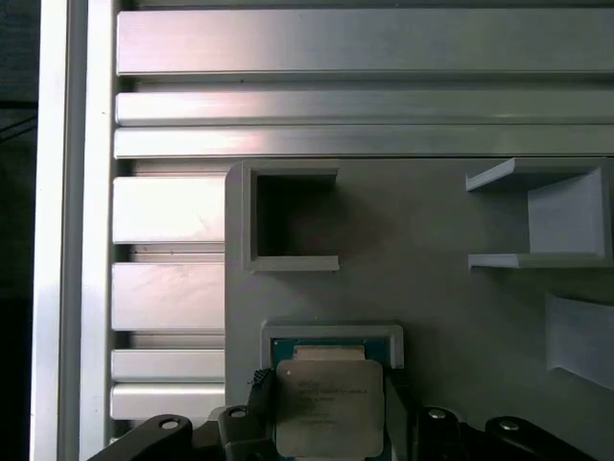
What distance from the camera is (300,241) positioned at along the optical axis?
0.168m

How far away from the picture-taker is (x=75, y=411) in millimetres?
174

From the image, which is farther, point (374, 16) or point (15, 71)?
point (15, 71)

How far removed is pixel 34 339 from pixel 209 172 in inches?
4.41

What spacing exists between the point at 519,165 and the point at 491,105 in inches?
2.42

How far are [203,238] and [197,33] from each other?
98 mm

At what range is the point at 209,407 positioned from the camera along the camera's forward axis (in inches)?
6.75

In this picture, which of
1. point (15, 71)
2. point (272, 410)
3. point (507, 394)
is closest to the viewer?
point (272, 410)

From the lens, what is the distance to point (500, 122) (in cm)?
17.7

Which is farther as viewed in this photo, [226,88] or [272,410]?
[226,88]

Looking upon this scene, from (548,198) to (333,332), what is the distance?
0.104 m

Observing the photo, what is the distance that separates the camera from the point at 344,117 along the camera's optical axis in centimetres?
17.8

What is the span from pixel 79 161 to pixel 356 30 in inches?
5.74

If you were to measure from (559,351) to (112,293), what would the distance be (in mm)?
200

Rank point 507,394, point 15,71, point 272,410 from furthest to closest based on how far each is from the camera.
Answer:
point 15,71, point 507,394, point 272,410

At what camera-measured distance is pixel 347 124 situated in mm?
178

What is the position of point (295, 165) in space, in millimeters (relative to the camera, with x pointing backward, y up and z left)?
(-135, 24, 3)

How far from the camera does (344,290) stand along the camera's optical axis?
0.548 feet

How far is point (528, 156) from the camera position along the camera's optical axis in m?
0.176

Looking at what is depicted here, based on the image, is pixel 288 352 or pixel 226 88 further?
pixel 226 88

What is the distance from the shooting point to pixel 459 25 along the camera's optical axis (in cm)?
17.9

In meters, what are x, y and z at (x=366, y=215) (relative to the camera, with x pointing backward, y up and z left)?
(-0.169, 0.008, -0.027)

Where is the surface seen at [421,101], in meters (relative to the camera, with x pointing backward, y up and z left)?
(-0.178, 0.063, -0.055)
